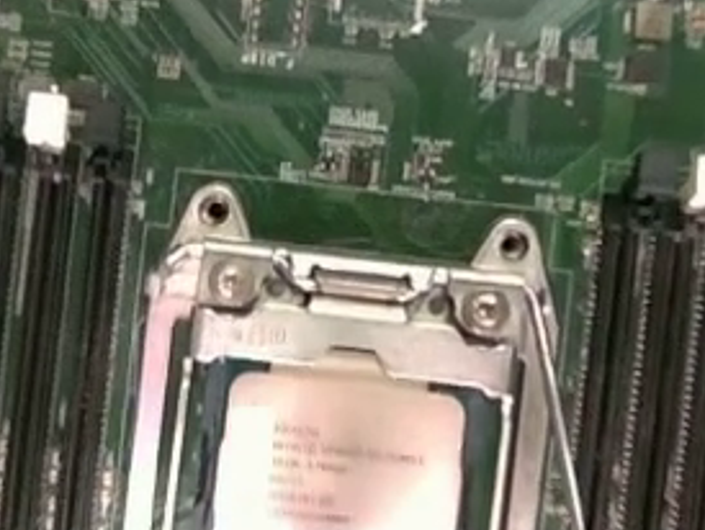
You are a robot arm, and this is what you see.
<question>If I drew a straight line from the point at (523, 428) to the cpu seen at (335, 472), how long would it be, in cm? Digits only.</question>
<answer>3.6</answer>
<question>From the camera, how far is the cpu seen at (335, 472), in cm? Digits only.</question>
<answer>18.5</answer>
<question>How far does the camera sit from the point at (523, 428), in cm? Digits only.</question>
<answer>19.3</answer>
<question>Camera distance of the point at (70, 268), in cm? Digits only.</question>
<answer>18.5</answer>
<question>From the camera, how far is the point at (433, 474), in cm? Digits only.</question>
<answer>18.6</answer>
<question>Measure the straight-line distance from the point at (140, 230) to the point at (289, 78). Measure in cm. Digits only.</question>
<answer>4.0</answer>
<question>What's the depth to the point at (140, 230), in cm? Digits only.</question>
<answer>18.7</answer>
